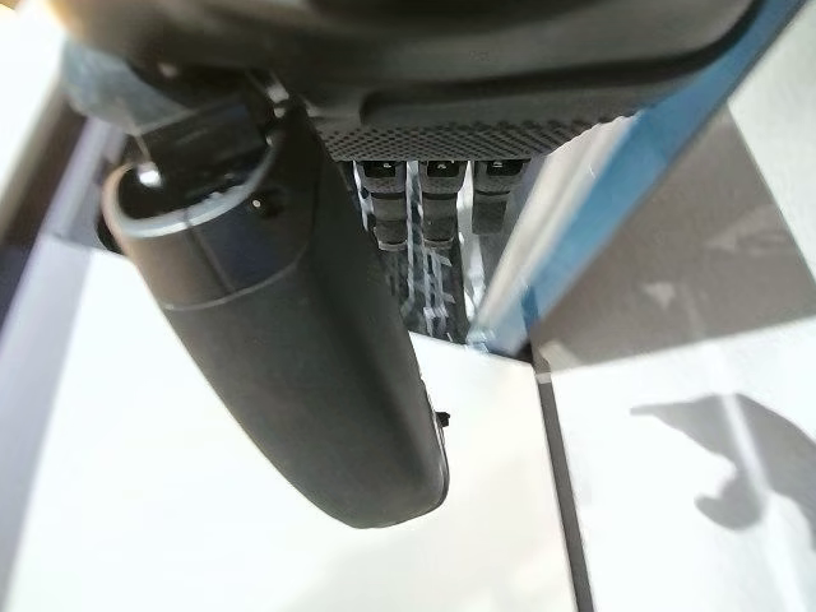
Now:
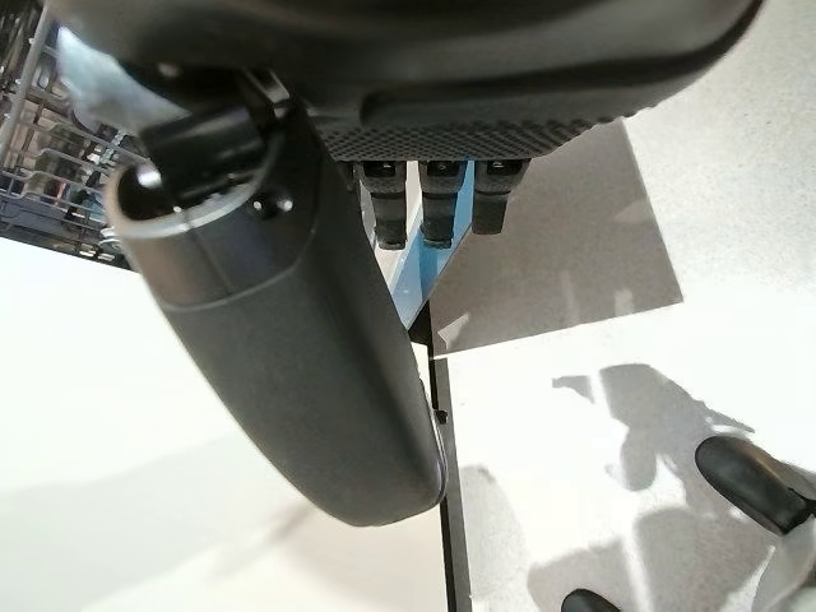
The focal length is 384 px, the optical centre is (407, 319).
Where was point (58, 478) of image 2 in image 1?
[245, 486]
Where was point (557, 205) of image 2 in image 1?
[665, 216]
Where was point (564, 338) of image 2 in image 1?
[684, 355]
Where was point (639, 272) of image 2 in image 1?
[771, 280]
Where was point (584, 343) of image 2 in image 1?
[710, 360]
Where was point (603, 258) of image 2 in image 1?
[725, 267]
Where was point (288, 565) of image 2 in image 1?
[423, 580]
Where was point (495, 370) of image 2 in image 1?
[604, 390]
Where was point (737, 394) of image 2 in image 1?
out of view
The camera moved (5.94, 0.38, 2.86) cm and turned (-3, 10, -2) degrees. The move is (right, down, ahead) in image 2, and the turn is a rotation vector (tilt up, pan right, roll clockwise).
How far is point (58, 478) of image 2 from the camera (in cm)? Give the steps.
Match in image 1: (245, 486)
Lens distortion: small
Without the rotation = (245, 486) rotated by (3, -10, 2) degrees = (158, 470)
Disparity in x = 158 − 58 = 100 px
Pixels from centre = 158 − 407 = -249 px
Depth = (focal length × move right − pixels from centre × move ahead) / disparity = (384 × 5.94 − (-249) × 2.86) / 100 = (2280.96 − (-712.14)) / 100 = 2993.1 / 100 = 29.9 cm
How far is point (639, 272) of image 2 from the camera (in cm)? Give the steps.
Match in image 1: (771, 280)
Lens distortion: small
Without the rotation = (771, 280) rotated by (3, -10, 2) degrees = (664, 276)
Disparity in x = 664 − 639 = 25 px
Pixels from centre = 664 − 407 = 257 px
Depth = (focal length × move right − pixels from centre × move ahead) / disparity = (384 × 5.94 − 257 × 2.86) / 25 = (2280.96 − 735.02) / 25 = 1545.94 / 25 = 61.8 cm
